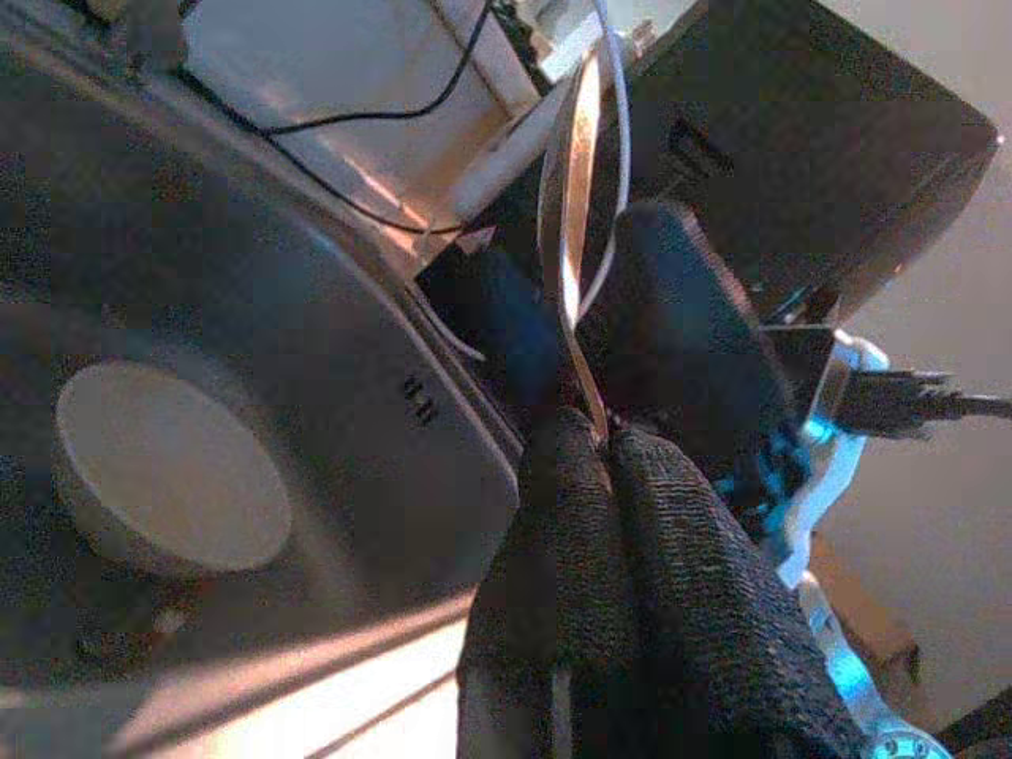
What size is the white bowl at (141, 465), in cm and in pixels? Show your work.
Real span ≈ 15.2 cm
Endpoints: (56, 437), (291, 515)
Span in the image = √((291 − 56)² + (515 − 437)²) = 248 px
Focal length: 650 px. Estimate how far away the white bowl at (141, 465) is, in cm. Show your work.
Distance from the camera = focal length × real span / span in the image = 650 × 15.2 / 248 = 39.8 cm
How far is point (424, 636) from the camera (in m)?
0.251
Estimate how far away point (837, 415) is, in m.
0.182
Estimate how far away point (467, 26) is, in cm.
59.4
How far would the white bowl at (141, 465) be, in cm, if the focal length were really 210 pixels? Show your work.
Distance from the camera = focal length × real span / span in the image = 210 × 15.2 / 248 = 12.9 cm
